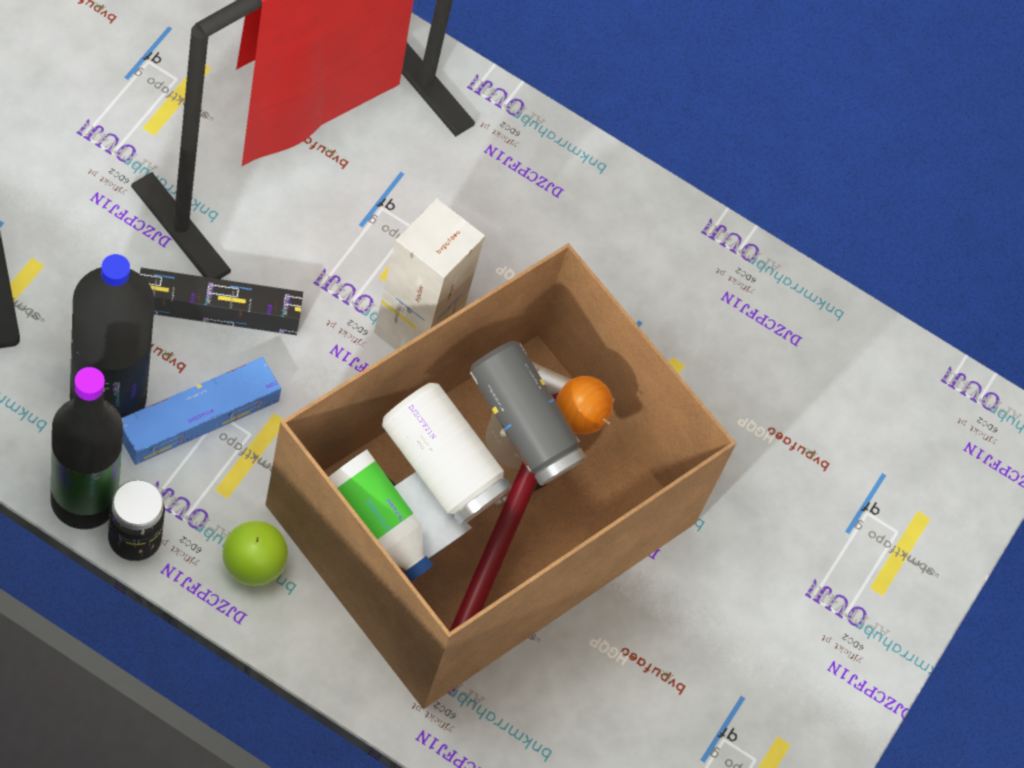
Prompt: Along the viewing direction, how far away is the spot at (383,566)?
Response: It's 3.08 metres away.

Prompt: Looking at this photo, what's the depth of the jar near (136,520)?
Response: It's about 3.17 metres away.

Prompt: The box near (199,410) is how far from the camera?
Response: I'd say 3.31 metres.

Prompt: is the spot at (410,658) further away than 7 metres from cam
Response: No.

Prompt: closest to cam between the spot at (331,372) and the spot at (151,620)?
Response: I'd say the spot at (331,372).

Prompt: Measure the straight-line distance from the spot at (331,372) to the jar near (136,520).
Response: That's roughly 0.34 metres.

